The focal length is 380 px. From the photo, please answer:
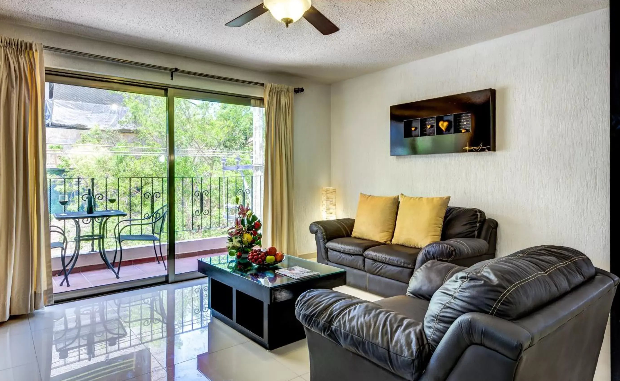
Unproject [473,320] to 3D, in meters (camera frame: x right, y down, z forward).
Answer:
(0.50, 0.40, 1.19)

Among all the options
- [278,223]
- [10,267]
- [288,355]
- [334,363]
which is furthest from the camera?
[278,223]

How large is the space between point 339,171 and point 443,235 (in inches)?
81.9

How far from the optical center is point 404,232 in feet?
13.0

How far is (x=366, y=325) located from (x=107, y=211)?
3789mm

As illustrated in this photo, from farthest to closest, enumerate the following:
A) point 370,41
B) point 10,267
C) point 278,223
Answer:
point 278,223 > point 370,41 > point 10,267

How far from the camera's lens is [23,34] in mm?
3410

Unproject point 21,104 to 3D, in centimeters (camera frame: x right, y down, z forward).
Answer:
(-247, -73, 325)

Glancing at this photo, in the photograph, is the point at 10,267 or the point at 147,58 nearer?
the point at 10,267

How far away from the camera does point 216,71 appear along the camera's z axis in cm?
461

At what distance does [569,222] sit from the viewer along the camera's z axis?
131 inches

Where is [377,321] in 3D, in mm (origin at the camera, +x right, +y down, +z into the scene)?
(265, 513, 1510)

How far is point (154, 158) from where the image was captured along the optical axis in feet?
14.5

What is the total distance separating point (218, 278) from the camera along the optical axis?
308 centimetres

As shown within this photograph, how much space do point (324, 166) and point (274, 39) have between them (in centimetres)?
227

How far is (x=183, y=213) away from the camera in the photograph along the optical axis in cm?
474

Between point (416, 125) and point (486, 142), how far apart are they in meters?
0.88

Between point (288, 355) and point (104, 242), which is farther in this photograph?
point (104, 242)

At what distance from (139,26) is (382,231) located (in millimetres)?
3106

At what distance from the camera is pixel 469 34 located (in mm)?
3706

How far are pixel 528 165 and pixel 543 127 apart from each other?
1.17 feet

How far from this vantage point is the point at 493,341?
1.13 m

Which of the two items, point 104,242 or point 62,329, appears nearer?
point 62,329
